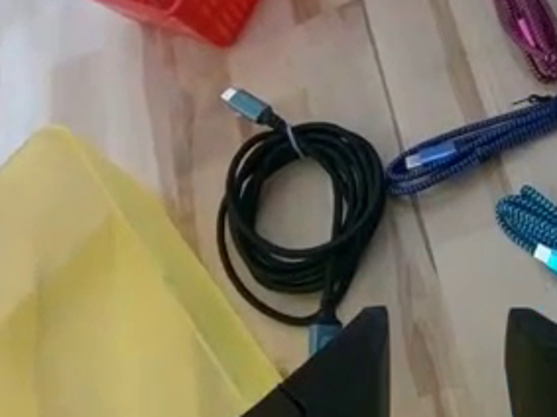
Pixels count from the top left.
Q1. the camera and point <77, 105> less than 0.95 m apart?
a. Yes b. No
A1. a

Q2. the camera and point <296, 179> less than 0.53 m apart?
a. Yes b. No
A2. a

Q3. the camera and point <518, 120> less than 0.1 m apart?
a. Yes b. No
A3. b

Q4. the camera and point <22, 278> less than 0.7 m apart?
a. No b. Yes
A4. b

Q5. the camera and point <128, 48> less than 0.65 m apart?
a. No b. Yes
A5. b

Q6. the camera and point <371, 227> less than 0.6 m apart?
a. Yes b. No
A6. a

